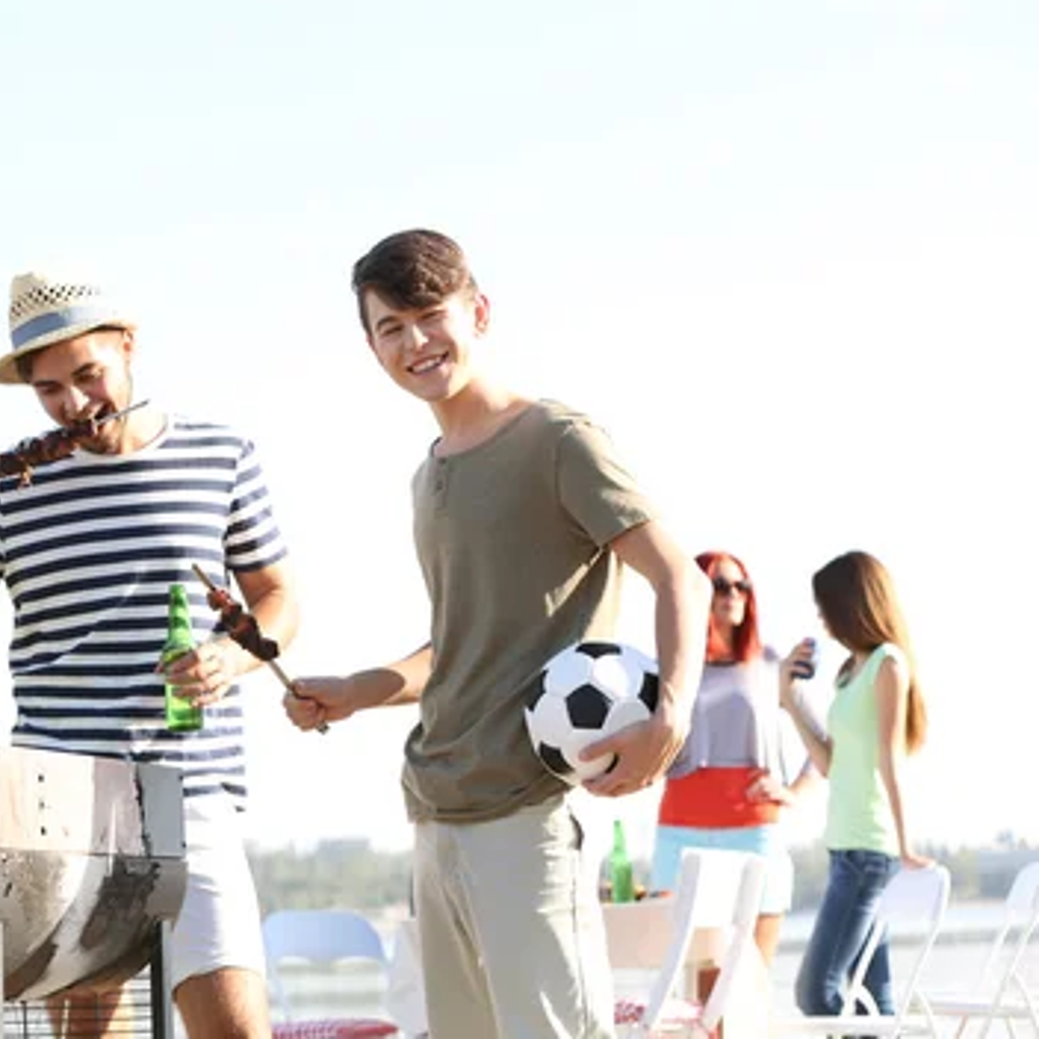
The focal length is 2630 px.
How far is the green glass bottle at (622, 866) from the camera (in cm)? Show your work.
Edge pixels: (620, 819), (620, 903)
Physical size ≈ 22.7 cm
Size in the image = 903 − 819 = 84 px
Distance = focal length × physical size / size in the image = 2630 × 22.7 / 84 = 710.7 cm
